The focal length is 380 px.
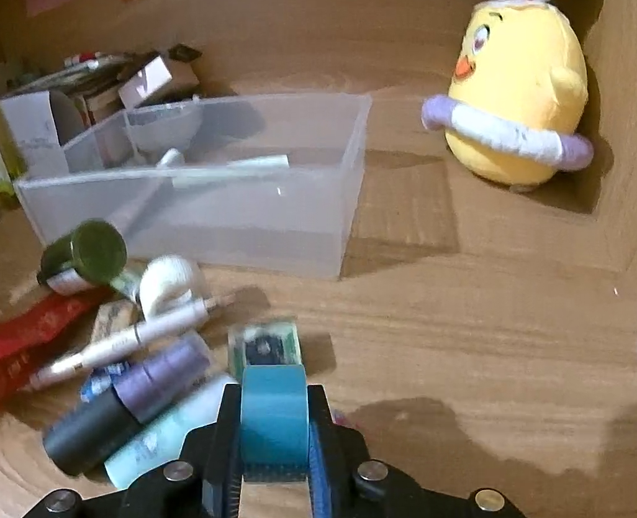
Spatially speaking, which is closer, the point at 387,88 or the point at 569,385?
the point at 569,385

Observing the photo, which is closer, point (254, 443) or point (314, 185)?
point (254, 443)

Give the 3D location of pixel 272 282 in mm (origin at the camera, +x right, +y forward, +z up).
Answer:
(-28, 236, -14)

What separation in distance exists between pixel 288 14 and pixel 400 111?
17.2 centimetres

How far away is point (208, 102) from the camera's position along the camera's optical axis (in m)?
0.330

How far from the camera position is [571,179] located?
336mm

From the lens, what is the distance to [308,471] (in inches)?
3.60

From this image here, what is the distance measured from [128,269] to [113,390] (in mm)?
117

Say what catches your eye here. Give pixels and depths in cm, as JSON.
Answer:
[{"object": "red packet", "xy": [15, 351], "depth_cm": 15.3}, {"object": "wooden desk", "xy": [462, 326], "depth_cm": 20.0}, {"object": "purple-and-black bottle", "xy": [126, 407], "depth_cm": 13.5}, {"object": "light blue tube", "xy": [164, 432], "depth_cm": 13.8}, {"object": "translucent plastic bin", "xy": [214, 202], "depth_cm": 21.3}, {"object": "white marker pen", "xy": [126, 345], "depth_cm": 17.2}]

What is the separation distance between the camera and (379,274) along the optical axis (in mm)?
237

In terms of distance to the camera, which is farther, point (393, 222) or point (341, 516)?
point (393, 222)

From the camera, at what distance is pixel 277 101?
1.049ft

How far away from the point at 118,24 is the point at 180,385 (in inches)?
19.22

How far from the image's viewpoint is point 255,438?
9.1 centimetres

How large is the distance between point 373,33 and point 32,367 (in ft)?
1.441

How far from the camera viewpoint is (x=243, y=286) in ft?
0.769

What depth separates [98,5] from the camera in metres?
0.373

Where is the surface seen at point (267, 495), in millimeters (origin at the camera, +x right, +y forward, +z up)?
(-18, 131, -94)
